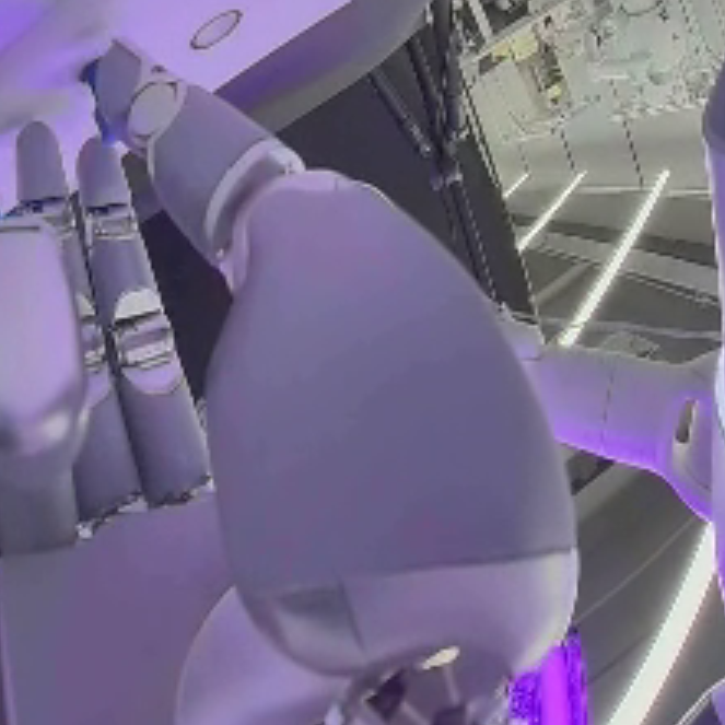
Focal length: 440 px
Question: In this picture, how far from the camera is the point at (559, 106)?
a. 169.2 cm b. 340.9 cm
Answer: b

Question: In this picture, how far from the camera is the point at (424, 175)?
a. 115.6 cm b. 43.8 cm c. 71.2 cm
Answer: c

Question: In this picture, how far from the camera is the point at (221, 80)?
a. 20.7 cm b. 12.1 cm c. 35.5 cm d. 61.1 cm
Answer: a

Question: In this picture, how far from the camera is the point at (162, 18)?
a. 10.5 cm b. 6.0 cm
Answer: a

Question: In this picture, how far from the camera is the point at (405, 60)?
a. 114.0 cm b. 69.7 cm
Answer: b

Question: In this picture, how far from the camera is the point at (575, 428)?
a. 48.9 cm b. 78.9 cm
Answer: a

